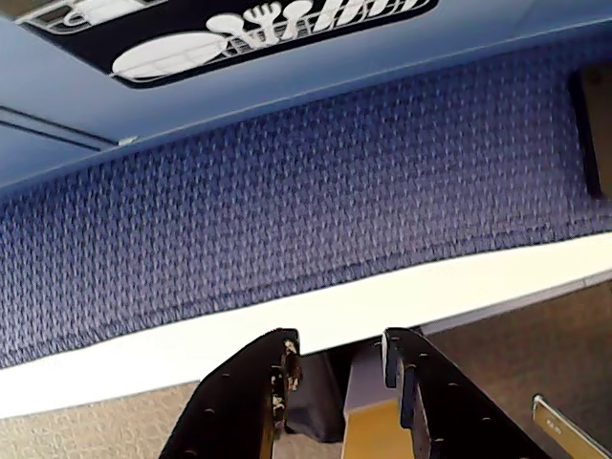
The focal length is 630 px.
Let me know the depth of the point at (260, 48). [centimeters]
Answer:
17
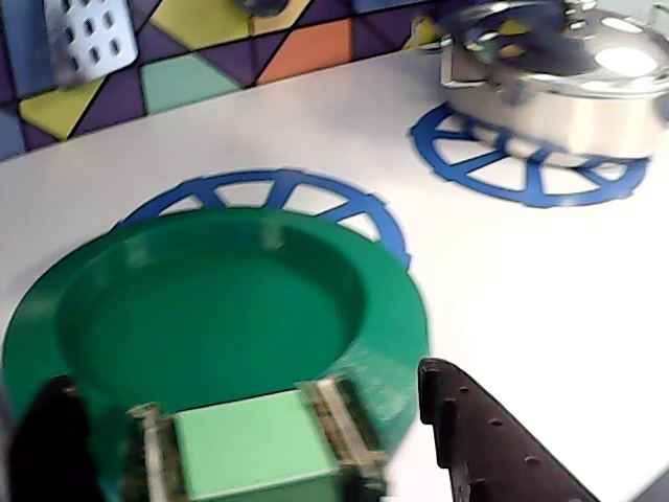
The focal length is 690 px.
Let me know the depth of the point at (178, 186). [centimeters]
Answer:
28
